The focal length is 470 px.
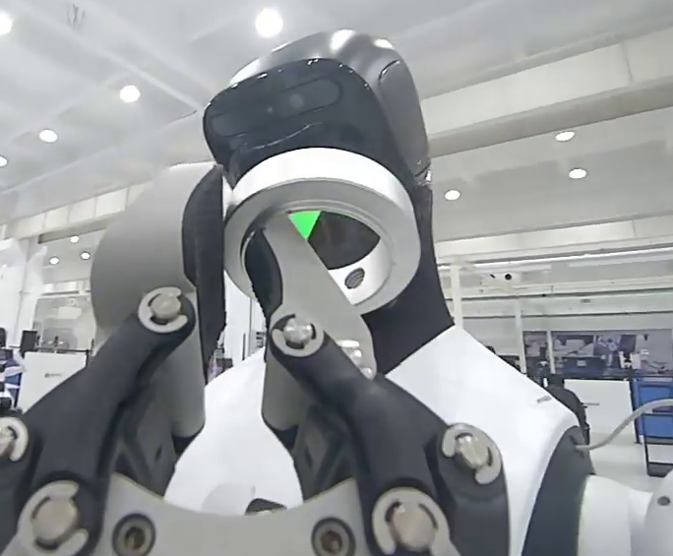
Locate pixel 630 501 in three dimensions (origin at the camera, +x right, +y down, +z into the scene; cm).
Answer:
(16.2, 12.4, 30.9)

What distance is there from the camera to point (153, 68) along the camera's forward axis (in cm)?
430.2

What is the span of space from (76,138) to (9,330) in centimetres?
274.4

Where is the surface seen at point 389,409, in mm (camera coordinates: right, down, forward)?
(8, 21, 84)

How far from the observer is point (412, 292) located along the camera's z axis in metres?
0.407

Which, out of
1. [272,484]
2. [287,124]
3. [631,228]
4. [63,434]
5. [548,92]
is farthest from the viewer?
[631,228]

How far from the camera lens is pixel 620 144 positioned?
18.790 ft

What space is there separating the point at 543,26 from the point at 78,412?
5133mm

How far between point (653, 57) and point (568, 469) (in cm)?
536.5

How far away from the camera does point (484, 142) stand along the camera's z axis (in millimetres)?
5394

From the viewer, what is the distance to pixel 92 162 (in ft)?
20.384

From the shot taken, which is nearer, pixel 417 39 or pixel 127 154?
pixel 417 39

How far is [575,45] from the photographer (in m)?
4.555

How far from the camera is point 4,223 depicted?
6.016 metres

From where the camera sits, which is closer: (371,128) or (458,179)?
(371,128)

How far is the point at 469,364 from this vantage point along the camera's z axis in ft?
1.202

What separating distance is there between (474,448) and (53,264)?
23.986 ft

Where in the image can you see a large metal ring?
[317, 173]
